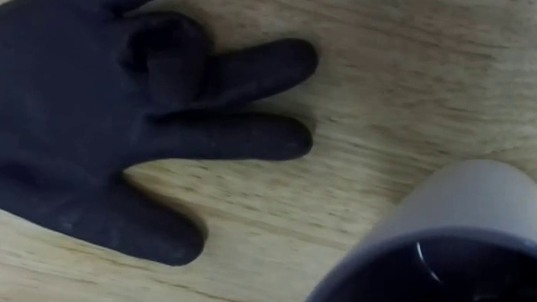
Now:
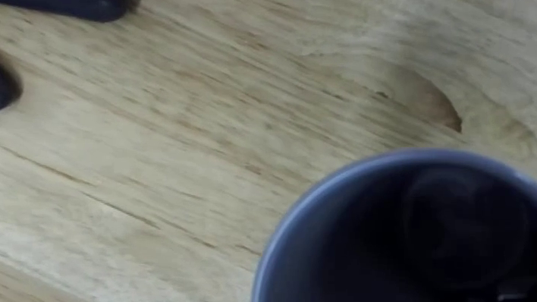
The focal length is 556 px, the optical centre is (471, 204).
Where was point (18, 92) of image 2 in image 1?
[204, 237]
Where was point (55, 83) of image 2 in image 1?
[239, 221]
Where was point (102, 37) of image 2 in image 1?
[281, 170]
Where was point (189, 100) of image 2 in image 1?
[375, 215]
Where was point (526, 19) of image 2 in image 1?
out of view
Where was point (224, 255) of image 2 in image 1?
out of view
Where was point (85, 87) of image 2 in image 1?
[270, 221]
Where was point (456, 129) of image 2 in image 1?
out of view
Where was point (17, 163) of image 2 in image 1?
out of view
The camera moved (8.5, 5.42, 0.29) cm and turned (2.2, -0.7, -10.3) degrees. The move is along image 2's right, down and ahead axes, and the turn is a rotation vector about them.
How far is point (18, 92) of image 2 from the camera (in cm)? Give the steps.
Same point in image 1: (204, 237)
Lens distortion: small
Corrected for the turn = (204, 237) rotated by (-2.2, 0.7, 10.3) degrees = (208, 211)
Disparity in x = 208 - 18 = 190 px
Pixels from centre = 208 - 471 = -263 px
Depth = (focal length × move right - pixels from centre × move ahead) / disparity = (556 × 8.5 - (-263) × 0.29) / 190 = (4726 - (-76.27)) / 190 = 4802.27 / 190 = 25.3 cm
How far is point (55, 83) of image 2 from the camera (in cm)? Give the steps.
Same point in image 1: (239, 221)
Lens distortion: small
Corrected for the turn = (239, 221) rotated by (-2.2, 0.7, 10.3) degrees = (246, 201)
Disparity in x = 246 - 55 = 191 px
Pixels from centre = 246 - 471 = -225 px
Depth = (focal length × move right - pixels from centre × move ahead) / disparity = (556 × 8.5 - (-225) × 0.29) / 191 = (4726 - (-65.25)) / 191 = 4791.25 / 191 = 25.1 cm
